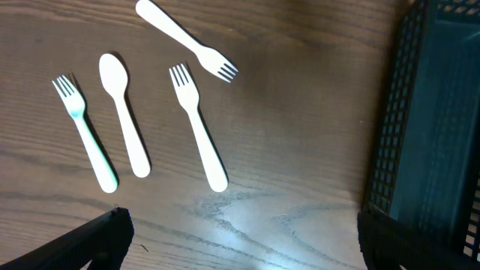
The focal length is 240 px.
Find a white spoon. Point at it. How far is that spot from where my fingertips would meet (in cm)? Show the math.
Where the fingertips would meet: pixel (239, 221), depth ≈ 9.5 cm
White spoon: pixel (114, 76), depth ≈ 31.1 cm
Ahead = object depth - fingertip depth = 31.1 - 9.5 = 21.6 cm
Right of the fingertips ≈ -16.2 cm
Down from the fingertips ≈ -11.0 cm
Straight-line distance = √(ahead² + right² + down²) = √(21.6² + (-16.2)² + (-11.0)²) = 29.2 cm
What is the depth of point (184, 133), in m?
0.306
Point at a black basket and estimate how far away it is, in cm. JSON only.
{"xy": [422, 187], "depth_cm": 27.7}
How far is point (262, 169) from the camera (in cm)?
29.8
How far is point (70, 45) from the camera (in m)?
0.320
